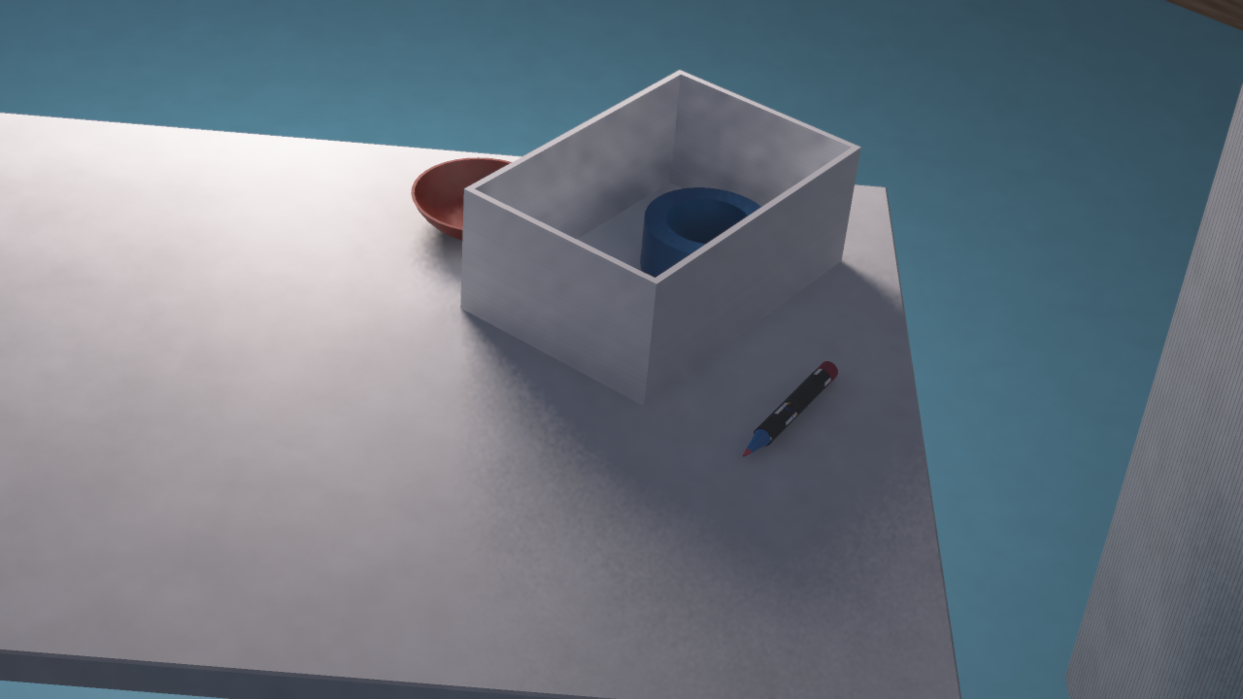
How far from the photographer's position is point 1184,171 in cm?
327.4

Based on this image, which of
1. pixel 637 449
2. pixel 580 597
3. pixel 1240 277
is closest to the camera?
pixel 580 597

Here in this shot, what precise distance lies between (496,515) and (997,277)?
169.1cm

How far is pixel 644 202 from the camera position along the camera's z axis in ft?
5.90

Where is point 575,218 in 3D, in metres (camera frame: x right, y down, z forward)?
(-0.042, -0.118, 1.720)

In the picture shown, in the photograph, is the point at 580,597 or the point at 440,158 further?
the point at 440,158

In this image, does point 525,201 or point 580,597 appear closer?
point 580,597

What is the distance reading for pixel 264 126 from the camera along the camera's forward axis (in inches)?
124.49

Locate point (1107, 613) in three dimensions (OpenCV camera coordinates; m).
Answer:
(0.537, 0.291, 2.101)

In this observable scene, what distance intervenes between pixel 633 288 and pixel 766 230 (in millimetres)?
158

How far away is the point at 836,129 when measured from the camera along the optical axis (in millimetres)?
3301

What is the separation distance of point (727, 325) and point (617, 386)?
119 mm

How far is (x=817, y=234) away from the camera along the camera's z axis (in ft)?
5.51

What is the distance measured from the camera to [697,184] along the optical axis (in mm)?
1810

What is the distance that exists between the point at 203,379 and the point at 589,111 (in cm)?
183.1

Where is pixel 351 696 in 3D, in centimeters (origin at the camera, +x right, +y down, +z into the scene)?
(-18.3, 23.5, 128.9)

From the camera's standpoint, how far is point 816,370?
1.58 m

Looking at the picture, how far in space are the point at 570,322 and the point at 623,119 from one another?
0.25m

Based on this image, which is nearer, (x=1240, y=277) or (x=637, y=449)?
(x=637, y=449)

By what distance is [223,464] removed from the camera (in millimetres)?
1449

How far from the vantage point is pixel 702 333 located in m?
1.58

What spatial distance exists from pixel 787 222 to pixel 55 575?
66.4 centimetres

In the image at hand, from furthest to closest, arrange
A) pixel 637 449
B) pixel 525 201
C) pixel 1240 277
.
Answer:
pixel 1240 277 → pixel 525 201 → pixel 637 449
